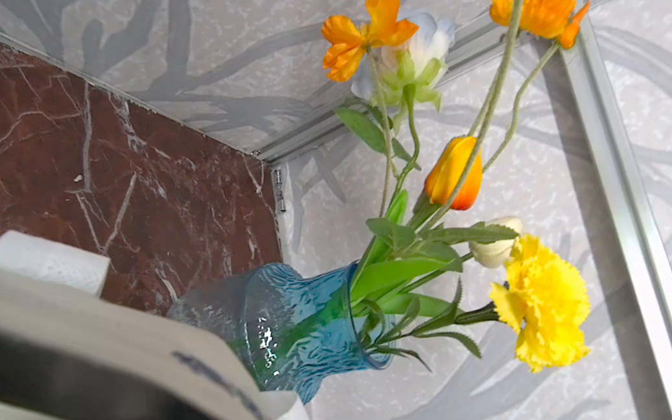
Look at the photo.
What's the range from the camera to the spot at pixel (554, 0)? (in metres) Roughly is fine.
0.27 metres, roughly.

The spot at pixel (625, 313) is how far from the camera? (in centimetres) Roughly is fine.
That's 44 centimetres.

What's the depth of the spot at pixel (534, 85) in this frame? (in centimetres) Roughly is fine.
Its depth is about 53 centimetres.

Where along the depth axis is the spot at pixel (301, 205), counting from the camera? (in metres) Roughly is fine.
0.65 metres or so.

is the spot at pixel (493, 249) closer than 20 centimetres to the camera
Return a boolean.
false

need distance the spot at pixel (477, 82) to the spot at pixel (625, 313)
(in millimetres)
Looks like 283 millimetres.

